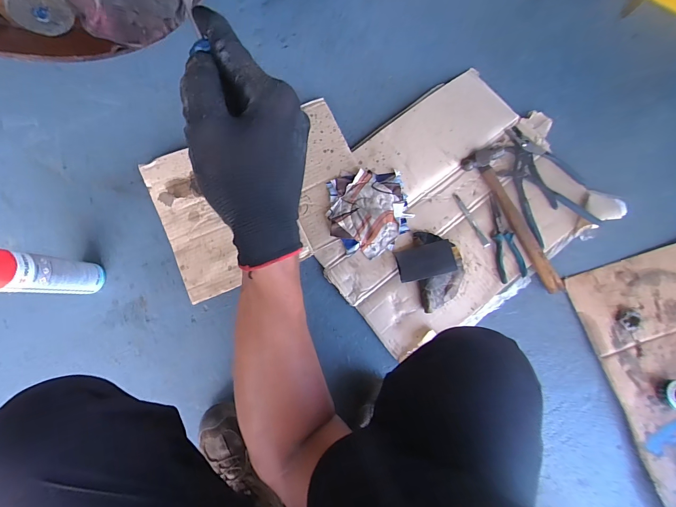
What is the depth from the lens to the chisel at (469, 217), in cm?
70.1
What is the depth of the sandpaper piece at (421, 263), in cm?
65.8
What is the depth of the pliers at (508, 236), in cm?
69.7
